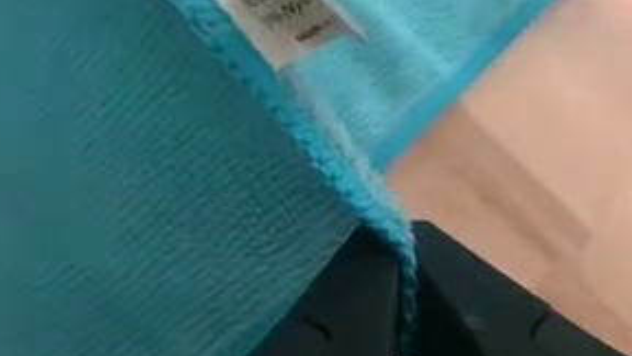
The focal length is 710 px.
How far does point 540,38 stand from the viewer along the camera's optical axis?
0.208 meters

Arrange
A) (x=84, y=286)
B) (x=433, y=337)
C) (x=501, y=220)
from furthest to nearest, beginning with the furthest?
1. (x=501, y=220)
2. (x=84, y=286)
3. (x=433, y=337)

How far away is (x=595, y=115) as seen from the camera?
20.6 centimetres

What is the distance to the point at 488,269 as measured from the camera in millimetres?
86

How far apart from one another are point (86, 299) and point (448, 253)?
0.075 metres

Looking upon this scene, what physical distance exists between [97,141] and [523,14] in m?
0.131

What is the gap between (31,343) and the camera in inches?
5.34

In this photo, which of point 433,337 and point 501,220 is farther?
point 501,220

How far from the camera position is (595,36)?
21.6 cm

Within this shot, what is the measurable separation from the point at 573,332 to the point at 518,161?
0.128 m

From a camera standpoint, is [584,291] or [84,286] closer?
[84,286]

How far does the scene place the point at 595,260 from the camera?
0.191 metres

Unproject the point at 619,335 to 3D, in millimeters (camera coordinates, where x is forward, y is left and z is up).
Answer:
(188, -81, -41)

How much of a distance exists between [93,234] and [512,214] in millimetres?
107

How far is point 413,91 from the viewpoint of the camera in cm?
18.5

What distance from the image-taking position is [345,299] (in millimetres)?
77

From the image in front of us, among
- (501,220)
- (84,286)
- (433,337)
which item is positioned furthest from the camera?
(501,220)

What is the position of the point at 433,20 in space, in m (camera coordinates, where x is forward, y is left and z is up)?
(0.194, -0.033, 0.044)

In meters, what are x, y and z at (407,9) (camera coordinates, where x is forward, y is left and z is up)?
(0.192, -0.025, 0.046)

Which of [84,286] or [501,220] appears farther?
[501,220]

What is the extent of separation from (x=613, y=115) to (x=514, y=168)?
0.041m

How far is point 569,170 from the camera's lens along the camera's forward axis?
19.8 centimetres

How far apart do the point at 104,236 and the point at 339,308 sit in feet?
0.245
